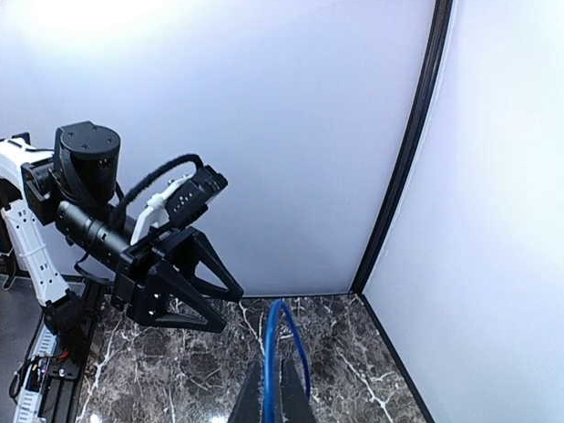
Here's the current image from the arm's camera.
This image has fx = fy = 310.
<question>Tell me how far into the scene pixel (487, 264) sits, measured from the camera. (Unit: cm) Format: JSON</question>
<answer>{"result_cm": 49.2}</answer>
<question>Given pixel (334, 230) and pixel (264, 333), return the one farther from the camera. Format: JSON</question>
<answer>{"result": "pixel (334, 230)"}</answer>
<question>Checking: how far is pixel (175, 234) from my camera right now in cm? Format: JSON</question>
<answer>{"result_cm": 28.2}</answer>
